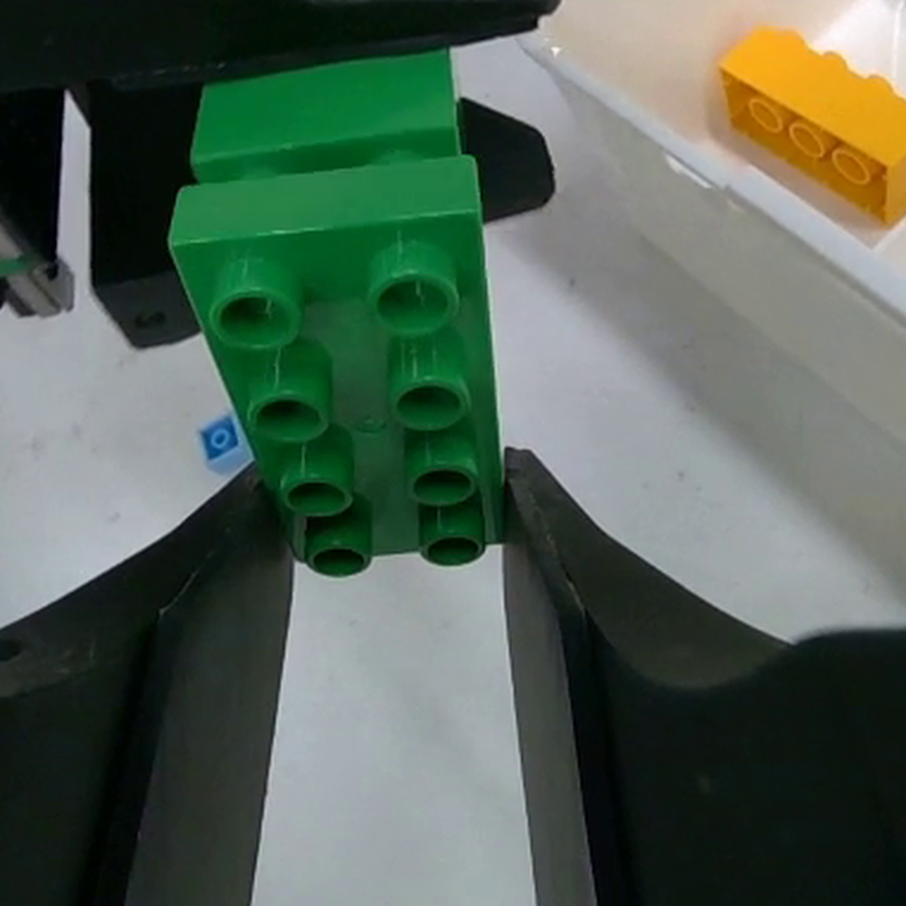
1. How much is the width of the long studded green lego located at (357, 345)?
approximately 3.0cm
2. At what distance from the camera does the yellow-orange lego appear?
approximately 25.9cm
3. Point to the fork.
I don't see a fork.
